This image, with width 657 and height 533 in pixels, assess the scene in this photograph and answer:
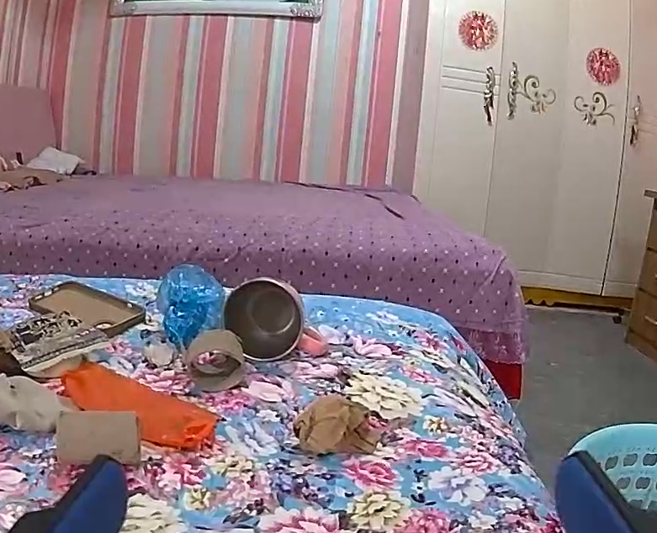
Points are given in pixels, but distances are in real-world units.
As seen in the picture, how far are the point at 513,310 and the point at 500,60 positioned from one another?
1741 millimetres

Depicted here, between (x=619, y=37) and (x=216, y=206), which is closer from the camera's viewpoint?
(x=216, y=206)

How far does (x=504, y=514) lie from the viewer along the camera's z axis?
0.274 metres

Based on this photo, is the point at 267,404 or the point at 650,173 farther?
the point at 650,173

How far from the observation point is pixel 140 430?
1.053 feet

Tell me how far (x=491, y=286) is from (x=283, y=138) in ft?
7.015

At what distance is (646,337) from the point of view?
202.7 cm

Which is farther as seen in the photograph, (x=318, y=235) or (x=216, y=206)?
(x=216, y=206)

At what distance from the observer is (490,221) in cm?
258.9

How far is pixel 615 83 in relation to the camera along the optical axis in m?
2.448

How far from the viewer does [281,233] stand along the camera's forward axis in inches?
48.75

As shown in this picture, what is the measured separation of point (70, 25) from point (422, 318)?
326.5 centimetres

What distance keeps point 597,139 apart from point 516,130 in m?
0.502

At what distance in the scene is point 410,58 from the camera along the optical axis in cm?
285.4

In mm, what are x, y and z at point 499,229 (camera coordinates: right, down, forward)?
(885, -203, 2598)

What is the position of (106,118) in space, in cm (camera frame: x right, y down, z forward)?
(-139.2, -95.1, 296.6)

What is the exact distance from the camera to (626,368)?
6.074ft

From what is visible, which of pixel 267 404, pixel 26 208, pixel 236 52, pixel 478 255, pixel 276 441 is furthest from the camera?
pixel 236 52

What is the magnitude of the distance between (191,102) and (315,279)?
87.39 inches

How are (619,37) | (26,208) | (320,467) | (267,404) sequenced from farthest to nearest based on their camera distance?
1. (619,37)
2. (26,208)
3. (267,404)
4. (320,467)

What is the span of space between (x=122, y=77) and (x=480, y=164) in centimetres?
219.3

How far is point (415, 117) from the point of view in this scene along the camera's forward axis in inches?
102.65

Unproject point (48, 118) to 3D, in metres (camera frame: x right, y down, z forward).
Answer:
(-1.772, -0.969, 2.861)
